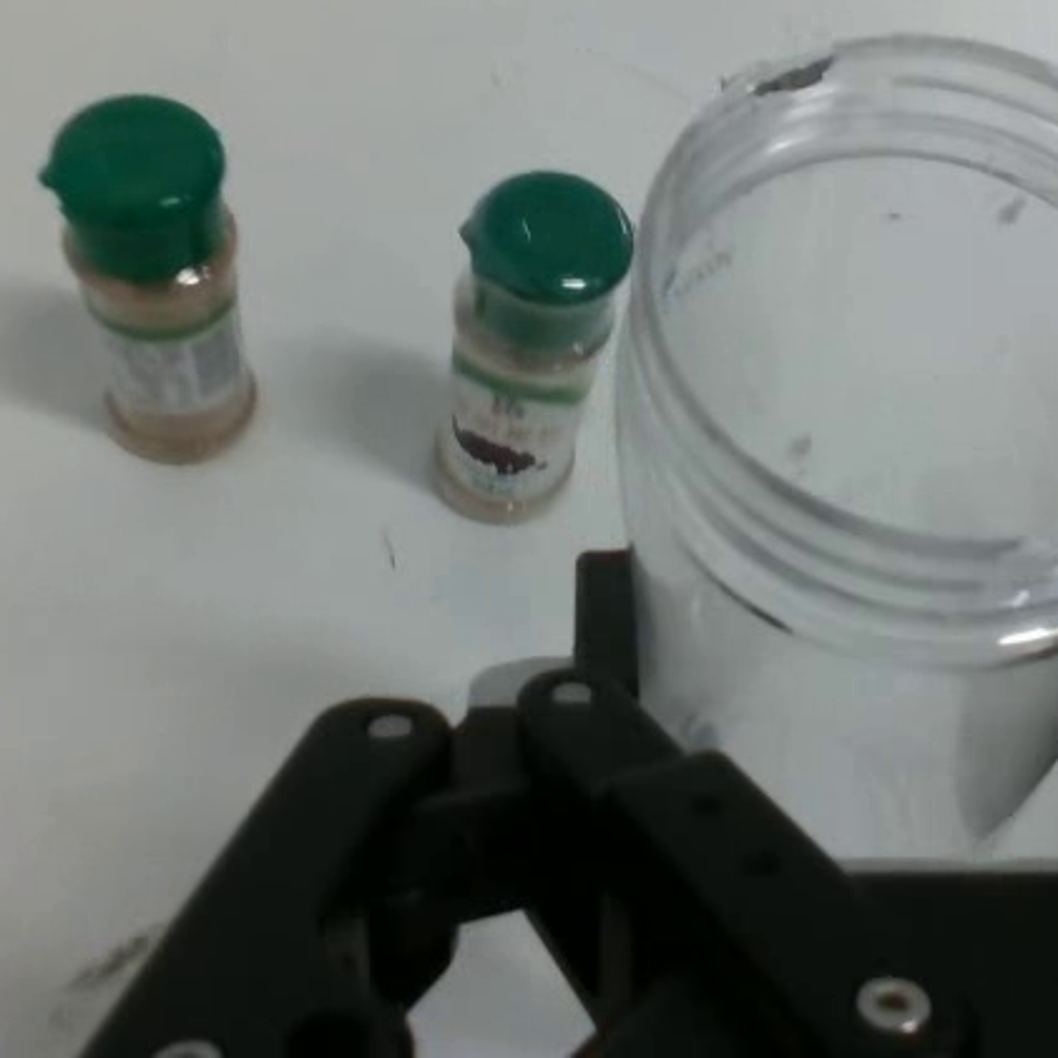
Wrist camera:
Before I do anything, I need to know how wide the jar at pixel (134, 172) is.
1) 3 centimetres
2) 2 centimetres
1)

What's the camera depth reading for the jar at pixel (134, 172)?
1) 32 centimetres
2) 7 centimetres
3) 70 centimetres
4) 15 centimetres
1)

